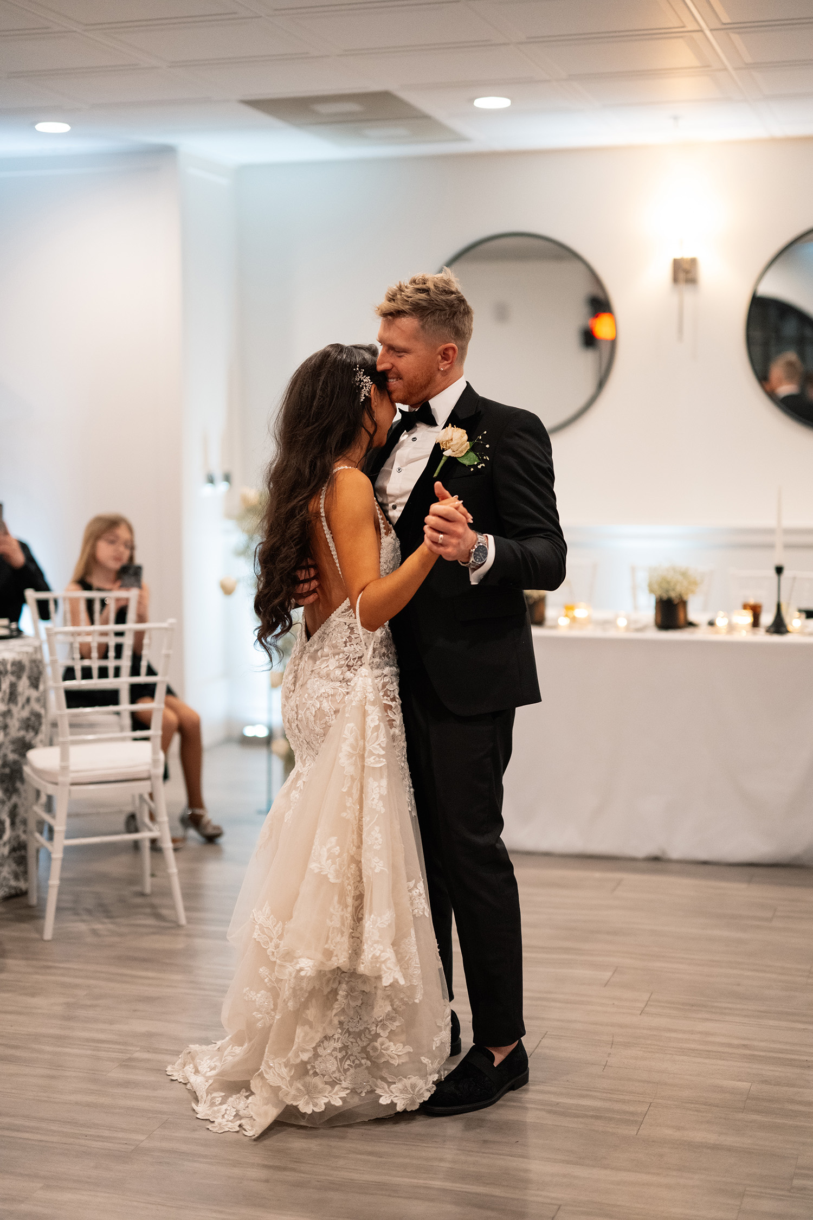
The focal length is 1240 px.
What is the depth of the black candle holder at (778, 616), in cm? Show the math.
Edges: (777, 563), (777, 635)
Actual span ≈ 26.4 cm
Span in the image = 635 - 563 = 72 px
Distance from the camera = focal length · actual span / span in the image = 1240 · 26.4 / 72 = 454.7 cm
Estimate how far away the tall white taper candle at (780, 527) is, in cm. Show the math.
Edges: (779, 486), (779, 568)
Actual span ≈ 29.9 cm
Span in the image = 568 - 486 = 82 px
Distance from the camera = focal length · actual span / span in the image = 1240 · 29.9 / 82 = 452.1 cm
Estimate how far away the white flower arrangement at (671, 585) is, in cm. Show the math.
Edges: (648, 577), (701, 584)
Actual span ≈ 20.4 cm
Span in the image = √((701 - 648)² + (584 - 577)²) = 53 px
Distance from the camera = focal length · actual span / span in the image = 1240 · 20.4 / 53 = 477.3 cm
